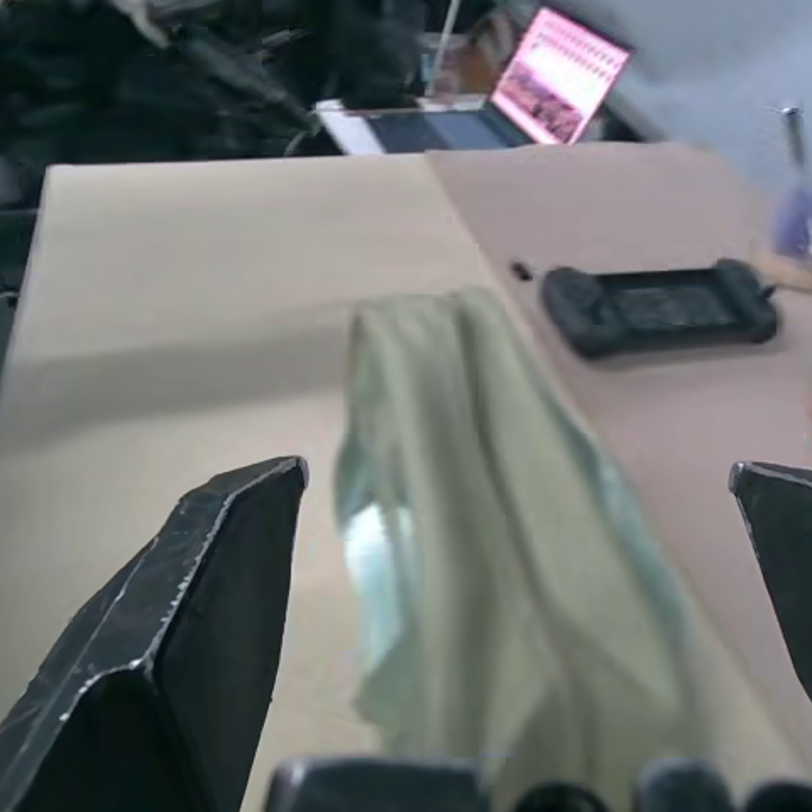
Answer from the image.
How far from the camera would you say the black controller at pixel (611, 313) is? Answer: Maybe 535 mm.
